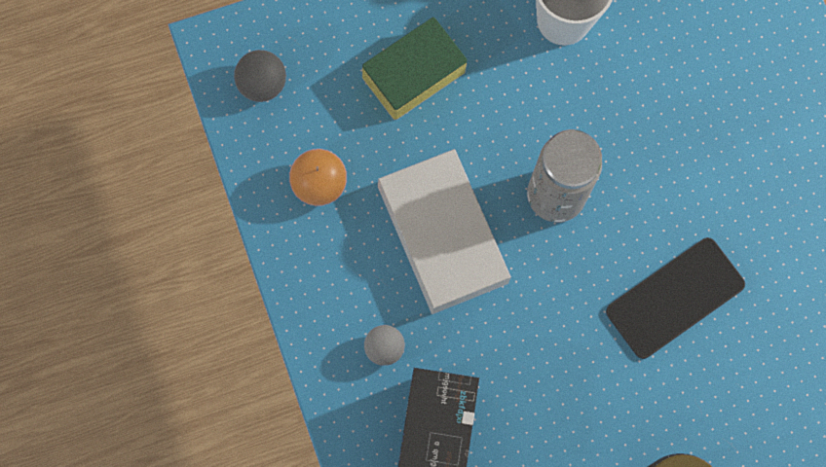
> How far back from the lens is the ball located at column 260, row 76?
(A) 1.83 meters
(B) 0.98 meters
(A)
> closer one? the spot at pixel column 61, row 192 / the sponge located at column 414, row 68
(A) the spot at pixel column 61, row 192
(B) the sponge located at column 414, row 68
(B)
> What's the range from the camera to the jar located at column 564, row 175?
(A) 7.34 meters
(B) 1.71 meters
(C) 3.55 meters
(B)
> What's the distance to the spot at pixel column 90, row 291 from the camera position?
(A) 4.29 meters
(B) 2.77 meters
(B)
> distance from camera to the spot at pixel column 738, row 352?
(A) 1.83 meters
(B) 3.44 meters
(A)
